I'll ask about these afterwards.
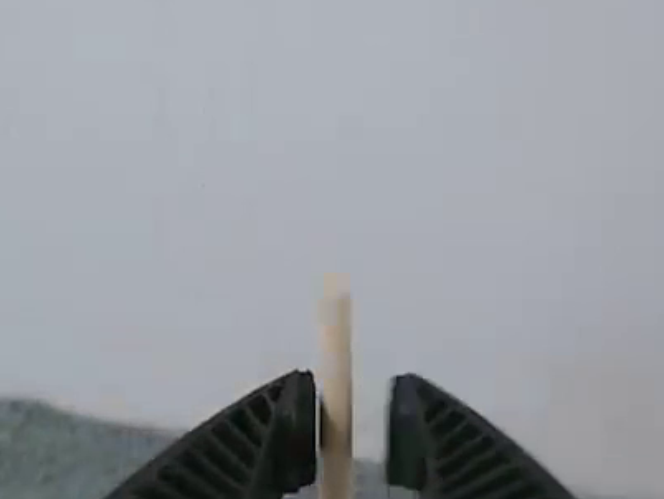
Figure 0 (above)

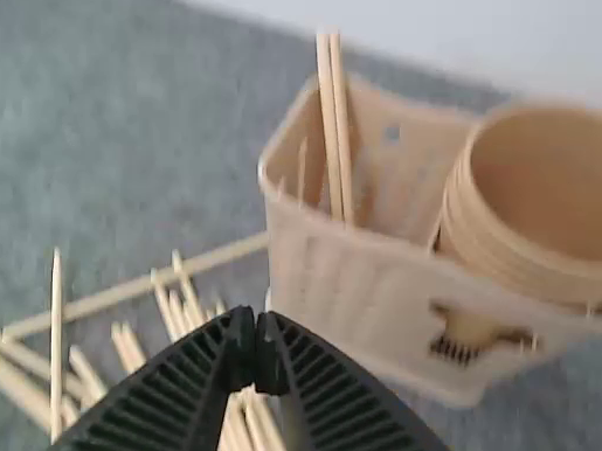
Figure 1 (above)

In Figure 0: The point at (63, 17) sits 0.365 m from the camera.
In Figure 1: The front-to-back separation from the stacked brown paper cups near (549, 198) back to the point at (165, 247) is 0.125 m.
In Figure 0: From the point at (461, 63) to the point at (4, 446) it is 0.366 m.
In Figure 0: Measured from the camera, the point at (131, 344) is 0.467 m away.
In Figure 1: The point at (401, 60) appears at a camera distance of 0.458 m.
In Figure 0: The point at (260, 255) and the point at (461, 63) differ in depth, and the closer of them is the point at (461, 63).
